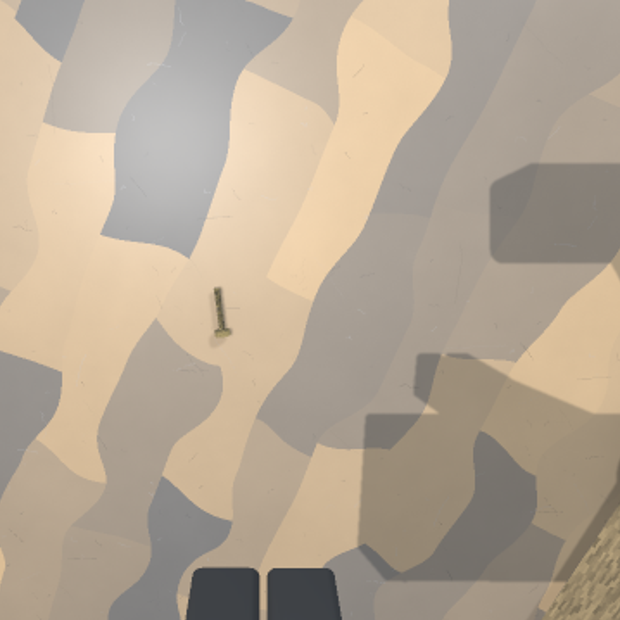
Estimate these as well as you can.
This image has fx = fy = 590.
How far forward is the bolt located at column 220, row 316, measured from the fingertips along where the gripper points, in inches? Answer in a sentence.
The along-axis distance from the fingertips to the bolt located at column 220, row 316 works out to 10.7 in.

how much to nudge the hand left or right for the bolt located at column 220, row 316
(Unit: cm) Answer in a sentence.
Lining my fingers up with the bolt located at column 220, row 316 takes a sideways move of 2.6 cm to the left.

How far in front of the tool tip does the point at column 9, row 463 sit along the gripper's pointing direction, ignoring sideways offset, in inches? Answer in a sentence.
The gripper's remaining advance to be level with the point at column 9, row 463 is 10.9 in.

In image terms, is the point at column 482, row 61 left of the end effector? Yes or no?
no

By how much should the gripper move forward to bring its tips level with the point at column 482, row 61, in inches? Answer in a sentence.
To be level with the point at column 482, row 61, the gripper must still advance 11.1 in.

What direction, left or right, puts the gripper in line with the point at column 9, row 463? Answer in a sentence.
Horizontally, the point at column 9, row 463 is offset from the gripper to the left.

